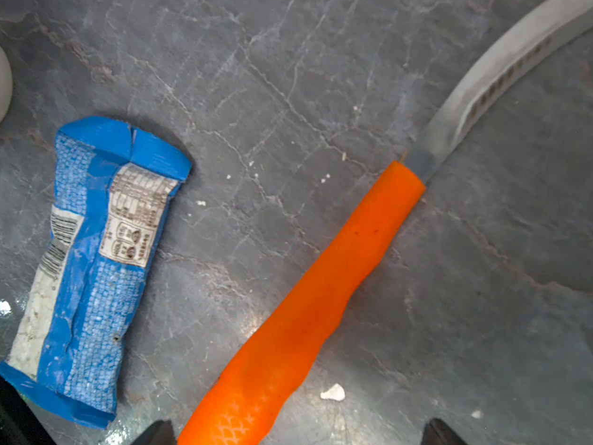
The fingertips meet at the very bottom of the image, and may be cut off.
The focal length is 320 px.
fingers to the blue snack packet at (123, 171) forward along the approach axis (mm): 72
planar end effector move to the blue snack packet (mm): 76 left, then 58 up
end effector tip to the orange-handled sickle at (233, 417) distance (mm): 40
